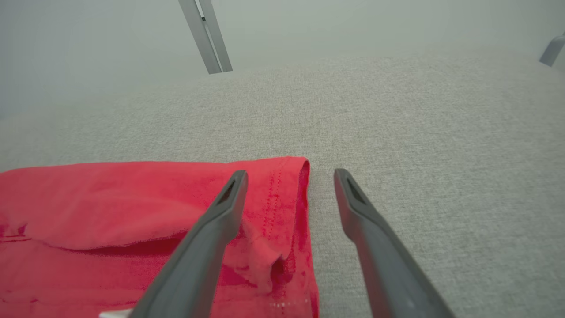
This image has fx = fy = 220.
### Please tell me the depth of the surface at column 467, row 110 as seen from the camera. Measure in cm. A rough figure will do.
20 centimetres

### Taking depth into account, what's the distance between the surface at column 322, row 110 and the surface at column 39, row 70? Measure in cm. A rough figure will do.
97 centimetres

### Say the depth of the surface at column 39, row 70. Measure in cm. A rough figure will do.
67 centimetres

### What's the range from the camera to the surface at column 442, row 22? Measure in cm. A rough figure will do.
56 centimetres

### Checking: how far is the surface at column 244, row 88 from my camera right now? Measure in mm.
290 millimetres

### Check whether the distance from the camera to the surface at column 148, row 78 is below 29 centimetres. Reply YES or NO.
NO

